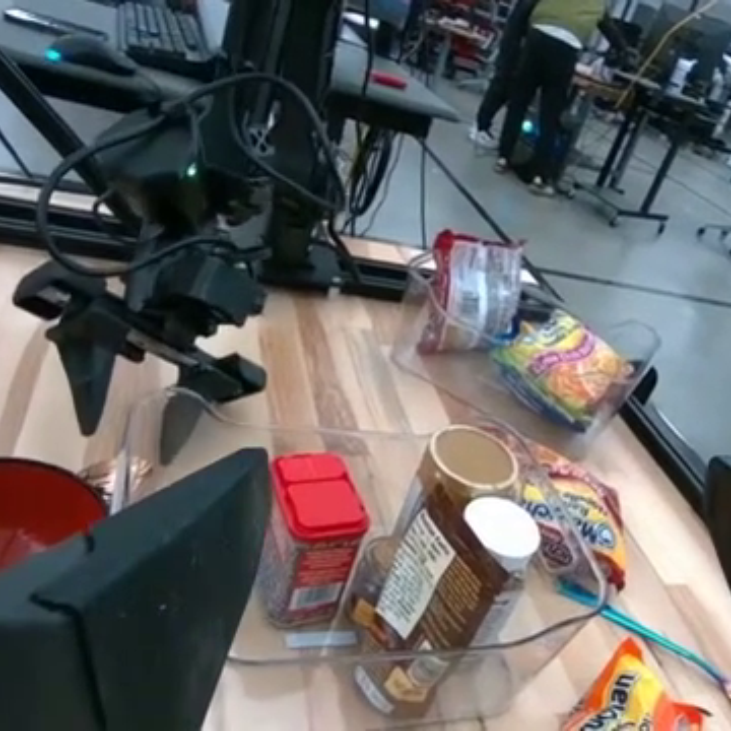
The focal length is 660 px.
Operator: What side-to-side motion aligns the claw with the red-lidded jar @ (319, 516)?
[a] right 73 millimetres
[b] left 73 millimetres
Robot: b
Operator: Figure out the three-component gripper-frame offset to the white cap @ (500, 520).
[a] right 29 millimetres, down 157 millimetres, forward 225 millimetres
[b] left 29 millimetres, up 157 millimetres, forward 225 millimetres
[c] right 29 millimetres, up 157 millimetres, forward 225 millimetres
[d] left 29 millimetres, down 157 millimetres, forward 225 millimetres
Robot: a
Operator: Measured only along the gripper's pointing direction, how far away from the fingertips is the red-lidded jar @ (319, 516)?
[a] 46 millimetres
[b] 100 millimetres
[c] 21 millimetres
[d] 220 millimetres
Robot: d
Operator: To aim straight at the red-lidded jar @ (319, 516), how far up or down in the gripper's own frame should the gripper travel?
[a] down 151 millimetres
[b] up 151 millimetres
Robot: a
